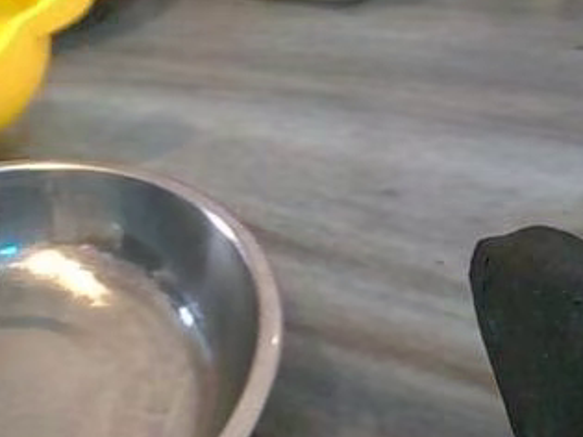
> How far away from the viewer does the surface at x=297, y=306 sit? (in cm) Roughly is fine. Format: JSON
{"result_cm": 22}
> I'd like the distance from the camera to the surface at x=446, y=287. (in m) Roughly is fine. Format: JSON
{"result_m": 0.23}
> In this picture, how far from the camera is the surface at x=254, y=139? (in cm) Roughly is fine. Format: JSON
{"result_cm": 31}
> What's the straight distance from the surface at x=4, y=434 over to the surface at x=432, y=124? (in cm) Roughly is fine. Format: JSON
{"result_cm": 21}
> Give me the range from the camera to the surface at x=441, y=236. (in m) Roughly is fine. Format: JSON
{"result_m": 0.25}
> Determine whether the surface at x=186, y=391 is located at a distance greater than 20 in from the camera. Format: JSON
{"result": false}
